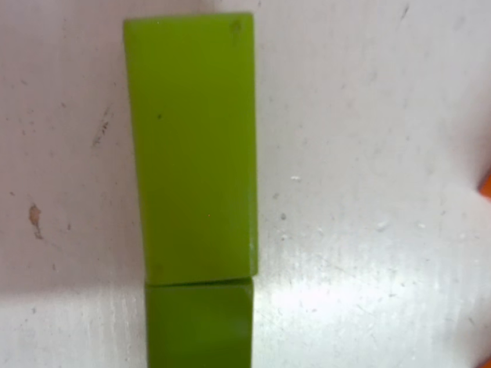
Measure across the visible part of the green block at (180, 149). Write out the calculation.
Actual span ≈ 2.9 cm
Edges: (135, 152), (255, 145)
Span in the image = √((255 − 135)² + (152 − 145)²) = 120 px
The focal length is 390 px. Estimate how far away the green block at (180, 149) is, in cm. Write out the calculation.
Depth = focal length × actual span / span in the image = 390 × 2.9 / 120 = 9.4 cm
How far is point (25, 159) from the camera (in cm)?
12.0
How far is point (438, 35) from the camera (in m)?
0.116
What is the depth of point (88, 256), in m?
0.129
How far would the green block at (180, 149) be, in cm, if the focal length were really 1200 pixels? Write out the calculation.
Depth = focal length × actual span / span in the image = 1200 × 2.9 / 120 = 29.0 cm
